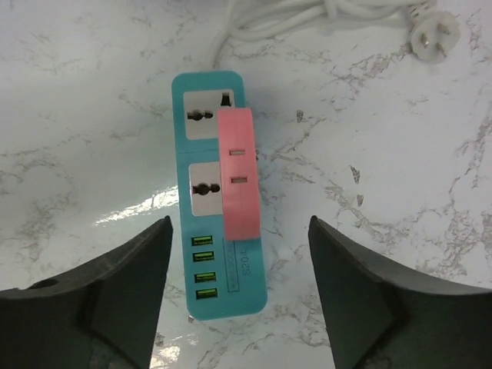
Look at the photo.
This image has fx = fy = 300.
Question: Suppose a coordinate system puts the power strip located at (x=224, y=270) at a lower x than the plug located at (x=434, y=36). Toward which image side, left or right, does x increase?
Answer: right

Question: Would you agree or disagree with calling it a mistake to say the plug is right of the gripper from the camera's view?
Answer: disagree

